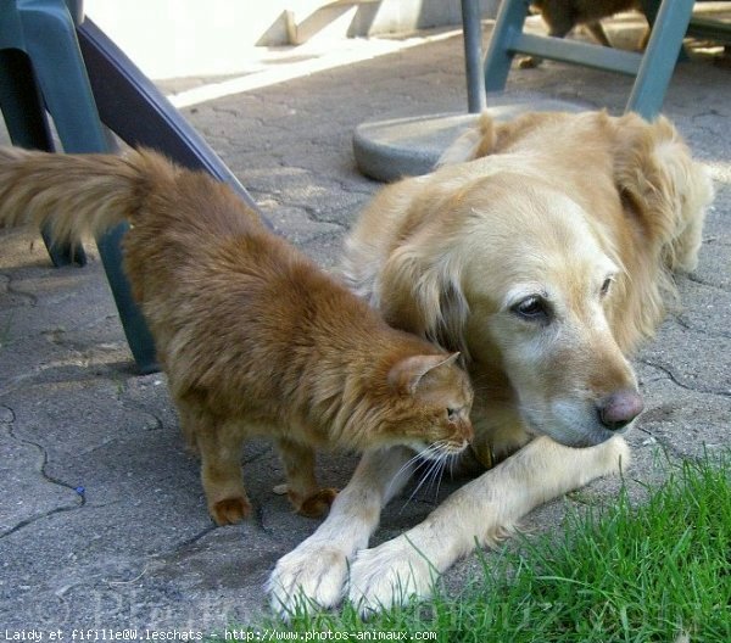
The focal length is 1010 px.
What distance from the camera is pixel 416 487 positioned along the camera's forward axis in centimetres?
268

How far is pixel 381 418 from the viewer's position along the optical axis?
226cm

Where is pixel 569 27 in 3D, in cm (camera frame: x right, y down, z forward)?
(143, -206, 704)

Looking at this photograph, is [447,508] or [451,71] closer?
[447,508]

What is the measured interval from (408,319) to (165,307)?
619mm

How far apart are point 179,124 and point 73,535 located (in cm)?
151

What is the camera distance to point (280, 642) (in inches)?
74.4

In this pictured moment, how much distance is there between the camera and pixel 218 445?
2.42m

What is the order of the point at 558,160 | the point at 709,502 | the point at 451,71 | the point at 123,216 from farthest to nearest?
1. the point at 451,71
2. the point at 558,160
3. the point at 123,216
4. the point at 709,502

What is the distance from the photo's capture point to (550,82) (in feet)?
22.1

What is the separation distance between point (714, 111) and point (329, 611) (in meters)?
4.54

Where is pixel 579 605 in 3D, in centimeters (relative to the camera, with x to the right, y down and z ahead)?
(42, 56, 197)

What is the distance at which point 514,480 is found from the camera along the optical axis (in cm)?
243

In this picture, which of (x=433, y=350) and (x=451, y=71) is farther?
(x=451, y=71)

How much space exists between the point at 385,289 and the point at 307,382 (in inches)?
19.0

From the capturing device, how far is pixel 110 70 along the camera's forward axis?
3.30 meters

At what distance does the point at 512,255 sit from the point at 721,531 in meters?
0.77

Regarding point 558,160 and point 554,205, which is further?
point 558,160

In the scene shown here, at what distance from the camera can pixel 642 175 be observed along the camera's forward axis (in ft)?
11.3

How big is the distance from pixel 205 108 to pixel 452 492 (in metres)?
4.44

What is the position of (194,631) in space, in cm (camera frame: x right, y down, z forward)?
(-35, 63, 204)

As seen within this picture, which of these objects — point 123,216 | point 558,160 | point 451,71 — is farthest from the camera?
point 451,71

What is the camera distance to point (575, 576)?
2.02 metres
